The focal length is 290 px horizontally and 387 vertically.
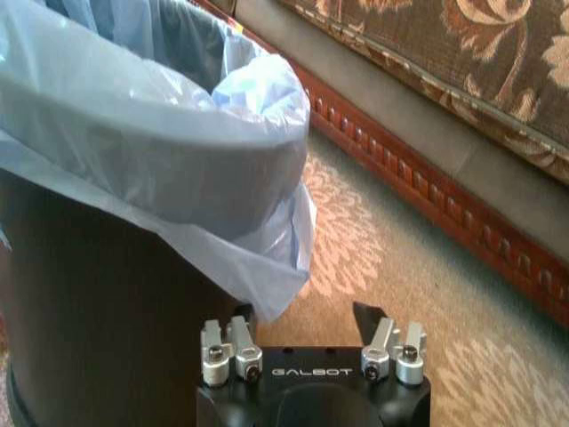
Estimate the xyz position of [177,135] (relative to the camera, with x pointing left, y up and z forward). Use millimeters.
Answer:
(50, 28, 131)

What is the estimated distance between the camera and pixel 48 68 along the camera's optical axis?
0.117 m

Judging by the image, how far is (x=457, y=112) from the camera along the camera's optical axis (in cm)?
54.5

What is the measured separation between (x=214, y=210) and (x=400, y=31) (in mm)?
520

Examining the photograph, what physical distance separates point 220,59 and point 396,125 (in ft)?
1.588

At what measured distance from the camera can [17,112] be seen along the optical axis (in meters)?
0.118

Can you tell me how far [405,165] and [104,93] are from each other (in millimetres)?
641

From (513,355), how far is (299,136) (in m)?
0.649

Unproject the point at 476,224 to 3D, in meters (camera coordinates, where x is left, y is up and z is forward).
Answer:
(-0.399, -0.009, 0.610)

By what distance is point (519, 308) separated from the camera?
0.712 metres

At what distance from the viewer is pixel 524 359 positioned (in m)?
0.587

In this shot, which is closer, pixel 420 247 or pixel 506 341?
pixel 506 341

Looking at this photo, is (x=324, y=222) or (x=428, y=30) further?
(x=324, y=222)

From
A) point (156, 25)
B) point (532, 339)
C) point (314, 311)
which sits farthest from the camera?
point (532, 339)

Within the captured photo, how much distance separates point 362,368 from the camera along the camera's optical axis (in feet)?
0.394

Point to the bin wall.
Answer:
(97, 302)

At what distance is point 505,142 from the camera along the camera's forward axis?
51.7cm

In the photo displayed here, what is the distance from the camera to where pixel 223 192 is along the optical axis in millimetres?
155
